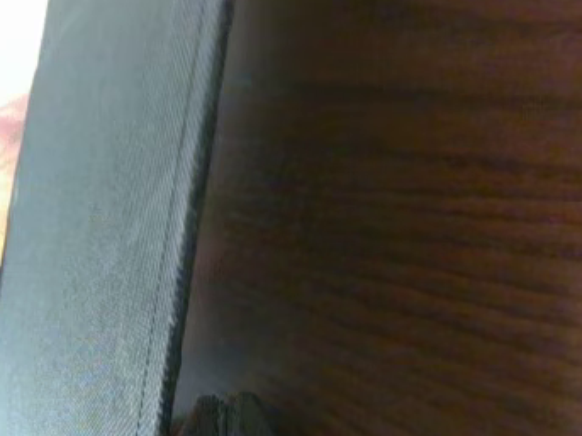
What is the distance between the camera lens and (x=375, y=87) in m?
0.139

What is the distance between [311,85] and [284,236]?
45mm

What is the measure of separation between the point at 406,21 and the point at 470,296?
63mm

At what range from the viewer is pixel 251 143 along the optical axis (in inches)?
7.27

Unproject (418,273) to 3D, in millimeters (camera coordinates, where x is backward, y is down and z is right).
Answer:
(-129, 13, 28)

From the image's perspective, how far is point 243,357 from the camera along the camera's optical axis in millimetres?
191

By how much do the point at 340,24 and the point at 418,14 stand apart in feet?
0.087

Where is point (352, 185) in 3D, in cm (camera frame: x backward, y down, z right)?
(-14.6, -0.8, 1.5)

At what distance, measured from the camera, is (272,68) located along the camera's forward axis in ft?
0.570

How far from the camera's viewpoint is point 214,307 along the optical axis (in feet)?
0.684

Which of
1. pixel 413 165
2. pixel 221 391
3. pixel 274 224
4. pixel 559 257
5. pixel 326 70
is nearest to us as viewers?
pixel 559 257

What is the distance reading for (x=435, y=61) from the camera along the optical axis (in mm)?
125

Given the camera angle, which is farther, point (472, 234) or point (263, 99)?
point (263, 99)

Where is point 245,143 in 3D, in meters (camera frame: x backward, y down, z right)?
(-0.188, -0.025, -0.016)

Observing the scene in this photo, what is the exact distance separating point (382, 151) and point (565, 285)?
0.051m

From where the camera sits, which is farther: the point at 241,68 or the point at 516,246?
the point at 241,68

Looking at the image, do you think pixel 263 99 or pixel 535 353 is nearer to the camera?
pixel 535 353

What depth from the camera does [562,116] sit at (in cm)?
10.3

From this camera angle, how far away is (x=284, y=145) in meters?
0.170

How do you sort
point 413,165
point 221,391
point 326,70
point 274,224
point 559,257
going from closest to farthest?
point 559,257, point 413,165, point 326,70, point 274,224, point 221,391

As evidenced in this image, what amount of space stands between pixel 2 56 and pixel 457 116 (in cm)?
104.8

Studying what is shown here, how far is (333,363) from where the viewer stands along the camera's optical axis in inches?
6.03
